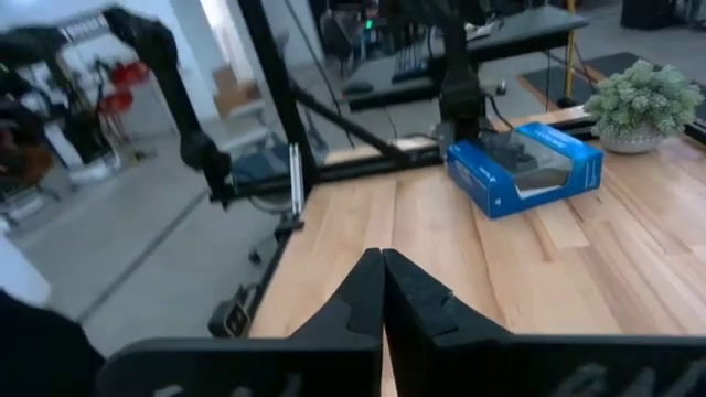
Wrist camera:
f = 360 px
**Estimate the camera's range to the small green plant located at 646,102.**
54.6 cm

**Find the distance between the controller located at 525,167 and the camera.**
56.7 cm

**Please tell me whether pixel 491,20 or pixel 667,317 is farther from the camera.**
Pixel 491,20

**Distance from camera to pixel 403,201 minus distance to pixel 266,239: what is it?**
-169.2 cm

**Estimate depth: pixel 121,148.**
522.1 cm

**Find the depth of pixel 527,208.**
57.4 cm

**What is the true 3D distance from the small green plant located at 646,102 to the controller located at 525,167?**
20.5 cm

